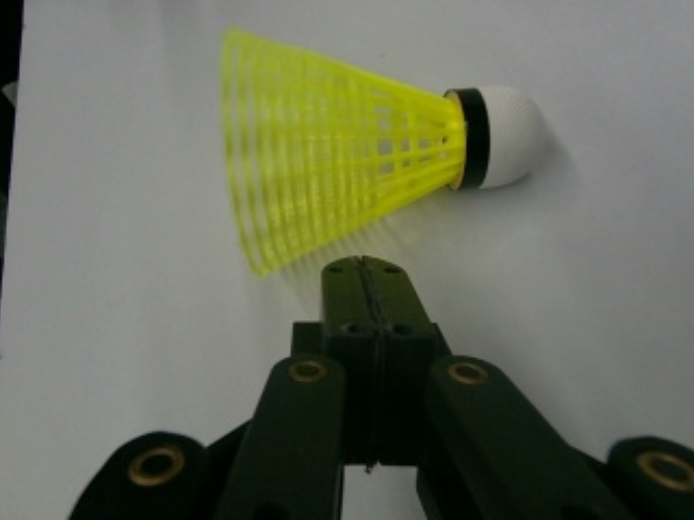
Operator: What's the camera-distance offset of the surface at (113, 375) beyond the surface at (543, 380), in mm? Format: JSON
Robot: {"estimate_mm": 36}
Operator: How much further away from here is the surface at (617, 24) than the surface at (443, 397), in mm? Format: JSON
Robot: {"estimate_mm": 85}
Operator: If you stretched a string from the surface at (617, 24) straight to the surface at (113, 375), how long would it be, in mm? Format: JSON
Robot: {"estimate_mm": 194}
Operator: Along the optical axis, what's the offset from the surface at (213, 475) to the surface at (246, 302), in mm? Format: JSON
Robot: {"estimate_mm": 92}
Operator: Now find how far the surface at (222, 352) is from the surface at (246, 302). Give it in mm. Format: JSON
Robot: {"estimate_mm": 17}
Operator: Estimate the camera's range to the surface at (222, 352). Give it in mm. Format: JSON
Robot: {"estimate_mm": 142}
